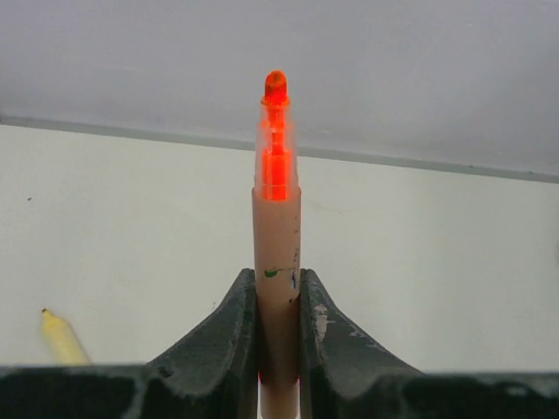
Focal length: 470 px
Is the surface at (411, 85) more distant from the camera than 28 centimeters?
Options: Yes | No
Yes

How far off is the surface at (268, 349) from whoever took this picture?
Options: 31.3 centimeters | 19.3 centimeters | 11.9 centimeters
11.9 centimeters

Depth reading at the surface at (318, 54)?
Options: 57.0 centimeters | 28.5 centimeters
57.0 centimeters

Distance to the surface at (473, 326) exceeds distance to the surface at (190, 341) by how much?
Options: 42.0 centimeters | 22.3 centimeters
42.0 centimeters

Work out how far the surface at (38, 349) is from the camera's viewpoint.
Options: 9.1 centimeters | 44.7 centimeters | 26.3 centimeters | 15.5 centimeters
44.7 centimeters

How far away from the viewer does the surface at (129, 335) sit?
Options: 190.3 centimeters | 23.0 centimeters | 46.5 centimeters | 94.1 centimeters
46.5 centimeters

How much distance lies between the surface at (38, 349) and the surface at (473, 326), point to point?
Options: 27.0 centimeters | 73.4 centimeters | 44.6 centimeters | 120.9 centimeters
44.6 centimeters

